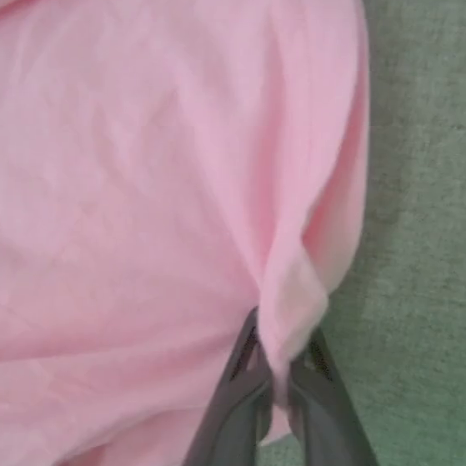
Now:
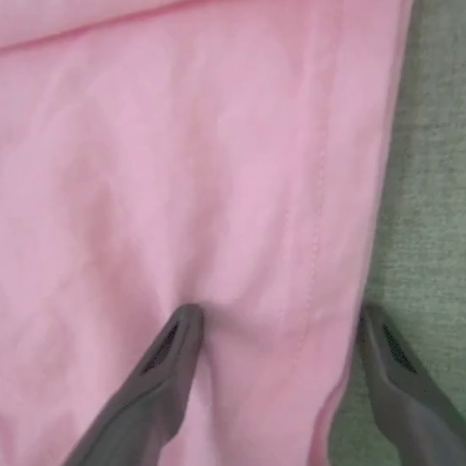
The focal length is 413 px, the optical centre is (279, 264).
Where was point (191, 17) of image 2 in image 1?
out of view
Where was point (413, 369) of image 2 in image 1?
on the gripper
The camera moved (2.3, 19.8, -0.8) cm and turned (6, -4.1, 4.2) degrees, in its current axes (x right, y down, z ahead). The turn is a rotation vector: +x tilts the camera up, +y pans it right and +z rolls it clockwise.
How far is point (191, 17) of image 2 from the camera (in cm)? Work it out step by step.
Match in image 1: out of view, so can't triangulate
Depth by eye ≈ 9.4 cm
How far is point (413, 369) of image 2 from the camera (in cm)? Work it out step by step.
Match in image 1: it moves with the camera, so can't triangulate
Depth by eye ≈ 8.1 cm
